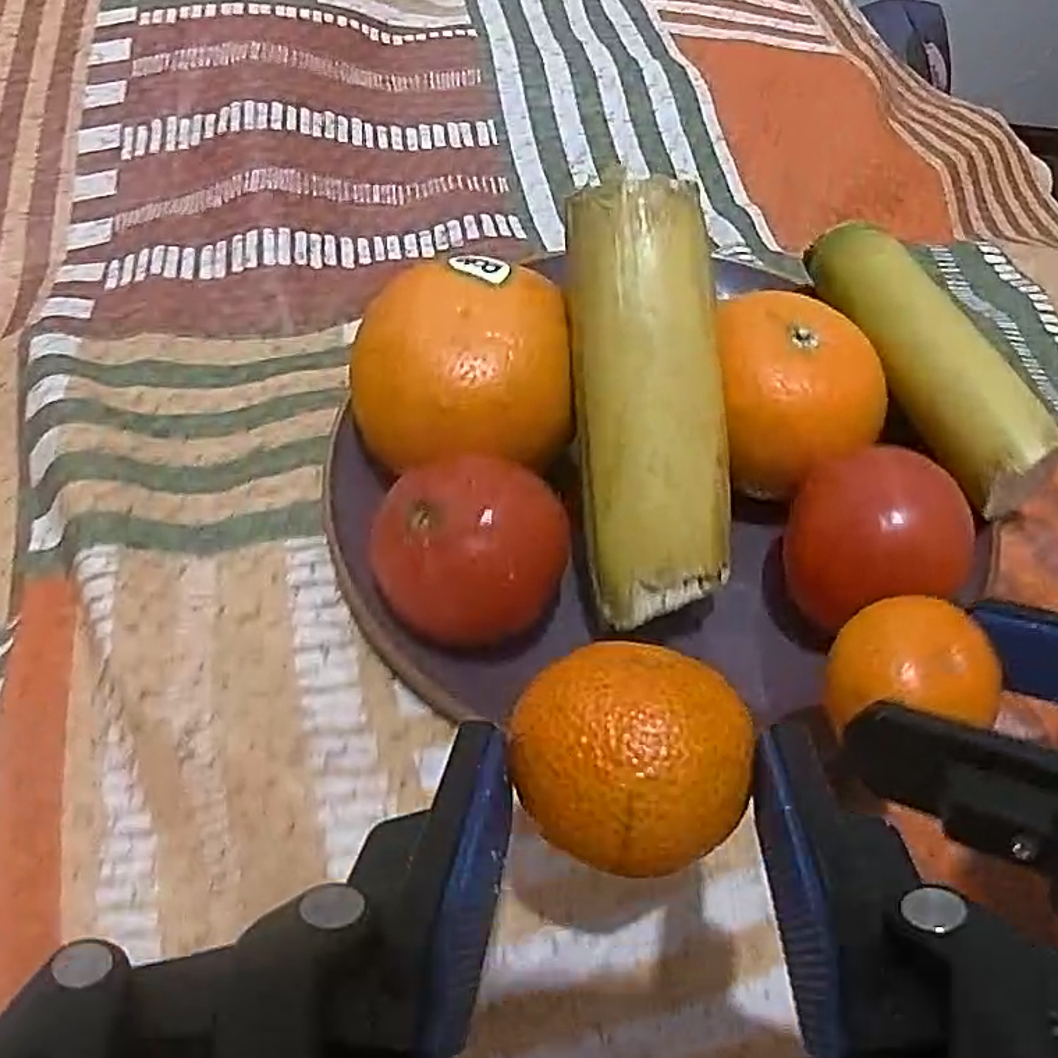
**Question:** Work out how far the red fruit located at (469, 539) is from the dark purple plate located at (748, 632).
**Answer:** They're about 8.1 centimeters apart.

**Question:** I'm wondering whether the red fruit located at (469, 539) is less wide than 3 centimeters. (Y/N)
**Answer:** N

